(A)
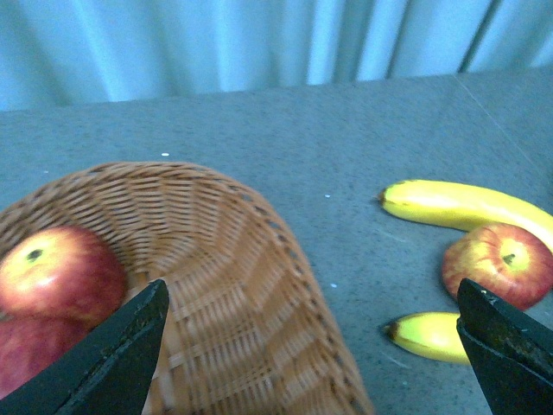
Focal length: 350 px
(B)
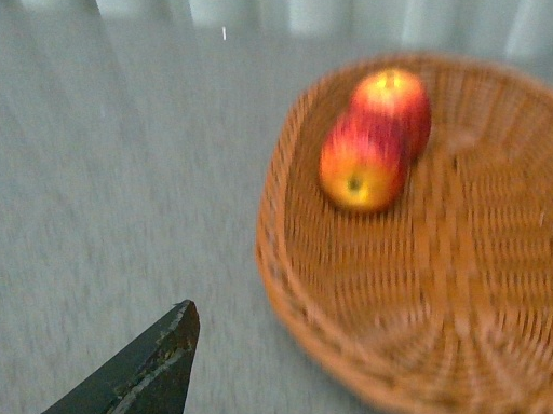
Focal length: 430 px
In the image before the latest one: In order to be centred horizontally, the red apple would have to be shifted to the right.
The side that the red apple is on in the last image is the right.
